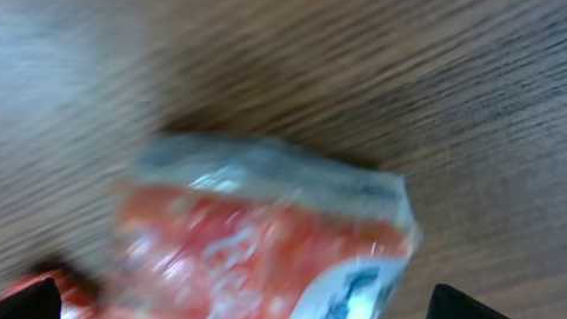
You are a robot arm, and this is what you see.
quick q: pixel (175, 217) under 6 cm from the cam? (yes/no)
no
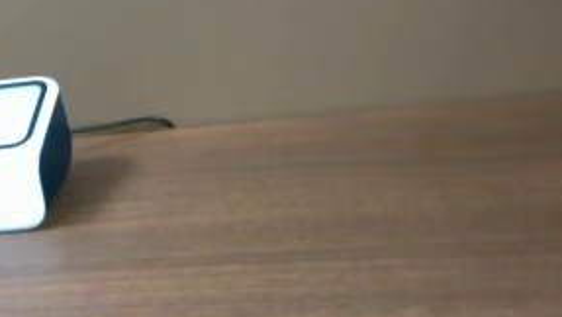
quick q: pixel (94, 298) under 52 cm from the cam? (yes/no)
yes
